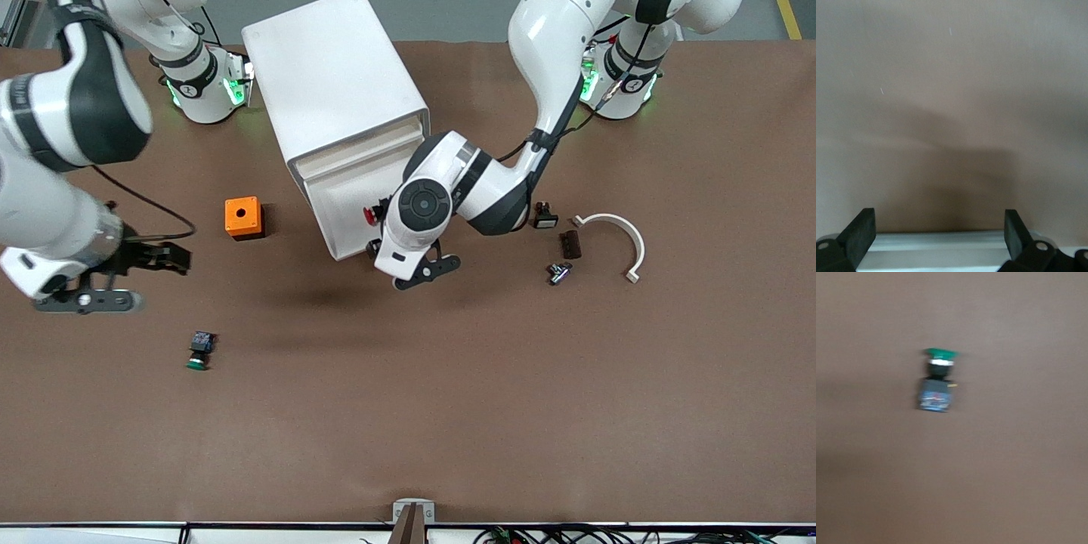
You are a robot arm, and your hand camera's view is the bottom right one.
viewer distance to the green-capped switch at (936,384) (cm) = 44.5
viewer distance to the spot at pixel (1011,282) (cm) = 46.1
viewer distance to the spot at pixel (1080,472) (cm) = 51.3
viewer distance to the spot at pixel (895,482) (cm) = 48.3
viewer distance to the spot at pixel (937,515) (cm) = 49.8
